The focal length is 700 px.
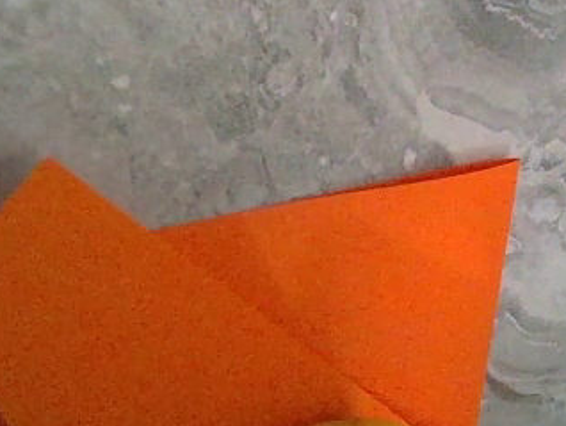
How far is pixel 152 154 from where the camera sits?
0.067m

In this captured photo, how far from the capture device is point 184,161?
0.069 meters

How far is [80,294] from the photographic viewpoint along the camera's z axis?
0.065 m

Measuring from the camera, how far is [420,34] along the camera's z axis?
84 millimetres

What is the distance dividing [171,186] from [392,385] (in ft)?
0.155

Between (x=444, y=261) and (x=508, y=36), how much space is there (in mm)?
33

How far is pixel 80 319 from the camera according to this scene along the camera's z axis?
2.60 inches

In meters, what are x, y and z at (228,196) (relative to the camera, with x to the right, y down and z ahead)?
(-0.006, -0.002, 0.074)

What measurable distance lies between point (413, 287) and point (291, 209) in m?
0.025

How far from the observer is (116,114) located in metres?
0.064

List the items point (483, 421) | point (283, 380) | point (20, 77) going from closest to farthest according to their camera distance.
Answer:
point (20, 77), point (283, 380), point (483, 421)

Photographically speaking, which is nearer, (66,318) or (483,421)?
(66,318)

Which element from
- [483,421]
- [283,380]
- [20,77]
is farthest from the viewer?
[483,421]

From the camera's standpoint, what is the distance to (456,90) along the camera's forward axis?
91 millimetres

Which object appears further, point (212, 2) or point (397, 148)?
point (397, 148)

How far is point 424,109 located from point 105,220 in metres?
0.044

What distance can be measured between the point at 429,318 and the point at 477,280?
11mm

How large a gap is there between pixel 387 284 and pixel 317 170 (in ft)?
0.066

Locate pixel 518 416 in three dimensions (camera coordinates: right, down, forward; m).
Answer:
(0.046, 0.040, 0.133)

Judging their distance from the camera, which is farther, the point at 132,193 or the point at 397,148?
the point at 397,148

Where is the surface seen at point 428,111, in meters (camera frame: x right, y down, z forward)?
(0.019, -0.013, 0.089)

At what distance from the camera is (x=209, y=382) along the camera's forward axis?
7.7cm

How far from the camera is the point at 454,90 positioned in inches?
3.59
